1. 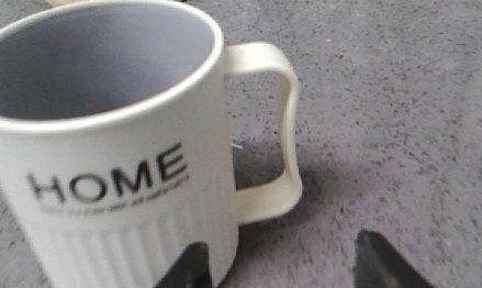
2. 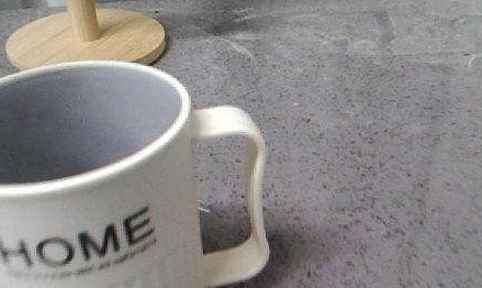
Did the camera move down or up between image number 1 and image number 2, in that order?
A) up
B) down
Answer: A) up
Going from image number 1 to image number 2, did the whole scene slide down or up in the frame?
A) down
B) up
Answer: A) down
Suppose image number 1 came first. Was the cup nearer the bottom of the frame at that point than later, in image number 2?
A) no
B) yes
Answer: A) no
